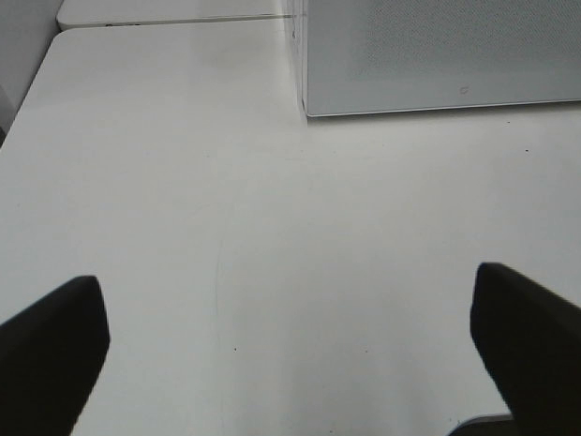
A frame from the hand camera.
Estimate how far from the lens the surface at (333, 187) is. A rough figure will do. roughly 48 centimeters
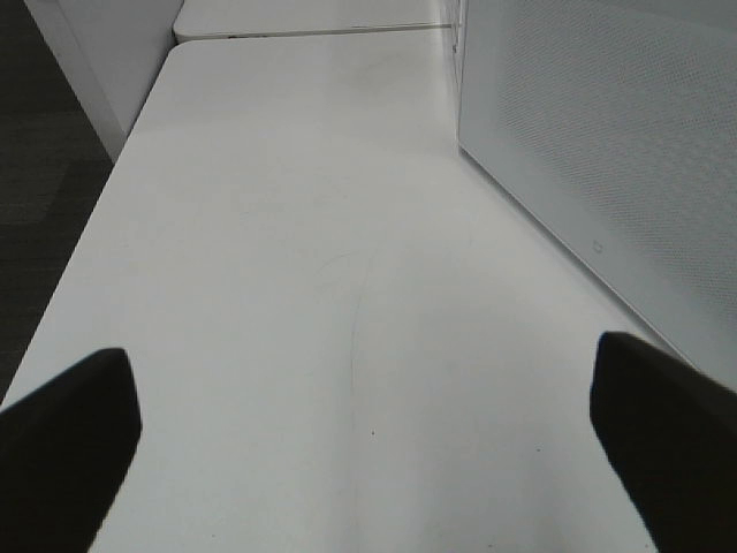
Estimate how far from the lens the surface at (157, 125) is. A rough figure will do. roughly 62 centimeters
